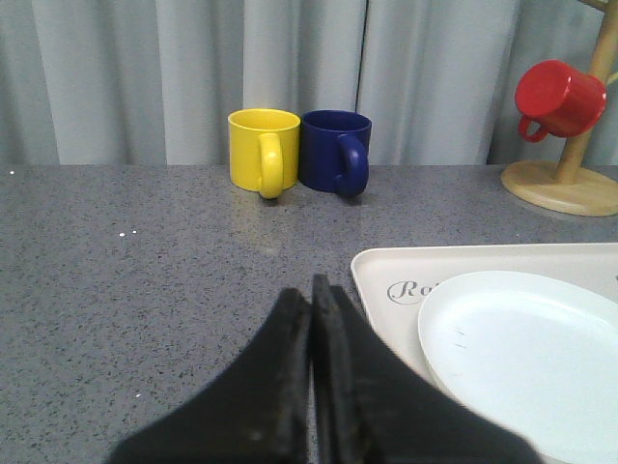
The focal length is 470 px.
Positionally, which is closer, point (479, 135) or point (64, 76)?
point (64, 76)

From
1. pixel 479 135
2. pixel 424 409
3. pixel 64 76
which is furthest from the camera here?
pixel 479 135

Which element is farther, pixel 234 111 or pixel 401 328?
pixel 234 111

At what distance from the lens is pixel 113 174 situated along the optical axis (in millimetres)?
609

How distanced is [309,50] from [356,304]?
1.195 feet

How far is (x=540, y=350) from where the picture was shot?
0.355m

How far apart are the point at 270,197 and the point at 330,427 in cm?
47.1

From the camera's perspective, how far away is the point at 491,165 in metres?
0.694

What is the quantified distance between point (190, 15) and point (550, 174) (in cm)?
50.6

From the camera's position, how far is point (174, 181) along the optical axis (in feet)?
1.966

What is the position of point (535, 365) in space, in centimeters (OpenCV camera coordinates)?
(16.1, 11.1, 34.2)

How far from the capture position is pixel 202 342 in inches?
13.75

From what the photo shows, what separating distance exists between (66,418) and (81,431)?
0.052ft

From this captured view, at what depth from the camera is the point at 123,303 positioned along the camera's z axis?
386 millimetres

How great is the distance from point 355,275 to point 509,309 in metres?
0.129

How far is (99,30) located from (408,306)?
18.87 inches

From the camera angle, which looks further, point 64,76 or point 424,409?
point 64,76

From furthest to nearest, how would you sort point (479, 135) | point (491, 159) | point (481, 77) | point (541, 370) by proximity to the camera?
point (491, 159) → point (479, 135) → point (481, 77) → point (541, 370)

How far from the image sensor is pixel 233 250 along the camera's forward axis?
1.518 ft

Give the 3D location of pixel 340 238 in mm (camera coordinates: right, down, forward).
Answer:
(32, 29, 493)

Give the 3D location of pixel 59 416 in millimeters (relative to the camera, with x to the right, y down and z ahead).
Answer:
(-152, 125, 290)

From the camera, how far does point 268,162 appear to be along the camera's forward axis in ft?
1.712

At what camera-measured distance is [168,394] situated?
0.308 metres
